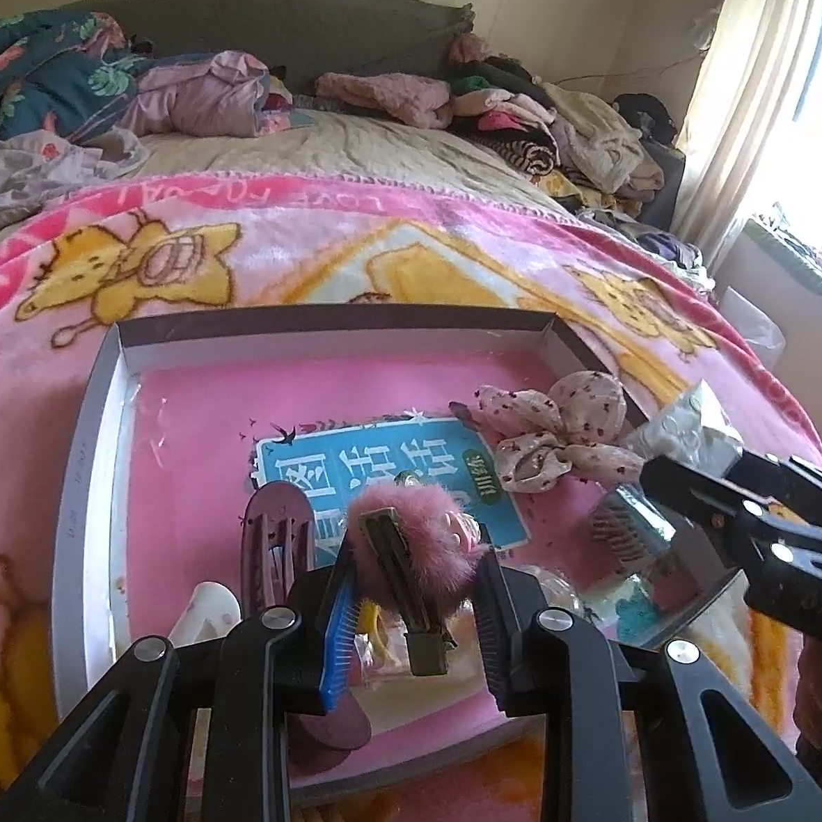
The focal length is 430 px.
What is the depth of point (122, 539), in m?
0.152
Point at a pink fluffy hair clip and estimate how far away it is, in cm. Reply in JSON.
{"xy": [416, 546], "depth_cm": 9.8}
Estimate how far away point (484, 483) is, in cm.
22.0
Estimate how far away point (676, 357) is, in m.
0.412
